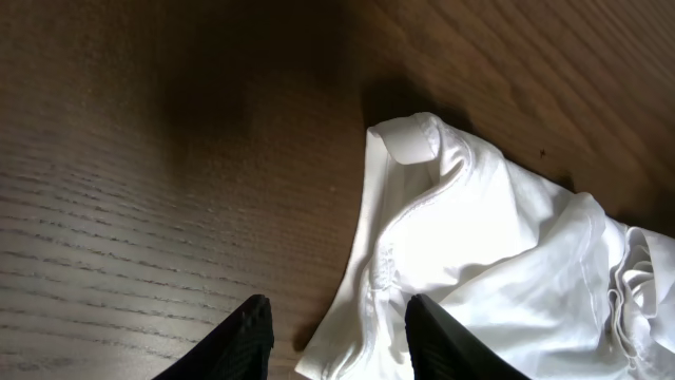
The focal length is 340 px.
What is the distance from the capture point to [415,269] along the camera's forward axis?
0.180 metres

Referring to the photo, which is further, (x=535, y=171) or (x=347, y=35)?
(x=535, y=171)

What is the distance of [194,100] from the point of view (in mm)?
140

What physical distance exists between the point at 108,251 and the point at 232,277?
0.170 ft

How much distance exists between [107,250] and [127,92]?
6.4cm

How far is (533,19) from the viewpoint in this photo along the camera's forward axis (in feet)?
0.672

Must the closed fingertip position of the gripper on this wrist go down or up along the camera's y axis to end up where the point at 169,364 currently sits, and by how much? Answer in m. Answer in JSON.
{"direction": "down", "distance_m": 0.047}

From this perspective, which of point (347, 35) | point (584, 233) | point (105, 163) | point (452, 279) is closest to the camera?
point (105, 163)

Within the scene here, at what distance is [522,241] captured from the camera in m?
0.189

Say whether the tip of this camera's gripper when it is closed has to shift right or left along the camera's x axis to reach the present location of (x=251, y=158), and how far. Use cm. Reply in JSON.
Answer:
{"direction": "left", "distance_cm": 3.8}

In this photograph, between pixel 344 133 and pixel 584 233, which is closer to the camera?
pixel 344 133

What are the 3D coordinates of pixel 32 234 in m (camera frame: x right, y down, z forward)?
(-0.115, 0.017, 0.127)

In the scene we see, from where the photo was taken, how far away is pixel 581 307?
22.9cm

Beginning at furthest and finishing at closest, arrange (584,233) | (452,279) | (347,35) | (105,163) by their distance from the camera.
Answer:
1. (584,233)
2. (452,279)
3. (347,35)
4. (105,163)

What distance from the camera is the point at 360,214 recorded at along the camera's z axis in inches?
7.15

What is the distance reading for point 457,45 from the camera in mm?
187

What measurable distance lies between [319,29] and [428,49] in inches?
2.42

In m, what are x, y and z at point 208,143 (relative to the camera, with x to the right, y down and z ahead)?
(-0.056, -0.020, 0.145)

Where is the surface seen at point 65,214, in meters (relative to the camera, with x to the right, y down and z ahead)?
(-0.105, 0.009, 0.130)

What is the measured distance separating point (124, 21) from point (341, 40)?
0.088m

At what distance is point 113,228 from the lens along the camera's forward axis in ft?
0.450

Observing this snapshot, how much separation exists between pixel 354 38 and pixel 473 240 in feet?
0.388

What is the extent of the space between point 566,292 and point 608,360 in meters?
0.086

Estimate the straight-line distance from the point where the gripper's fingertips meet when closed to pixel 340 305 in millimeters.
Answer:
97

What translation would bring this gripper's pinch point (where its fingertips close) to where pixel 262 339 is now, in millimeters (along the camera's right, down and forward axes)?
(-18, 4, -9)

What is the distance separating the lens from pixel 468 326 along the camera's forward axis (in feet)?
0.623

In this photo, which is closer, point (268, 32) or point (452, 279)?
point (268, 32)
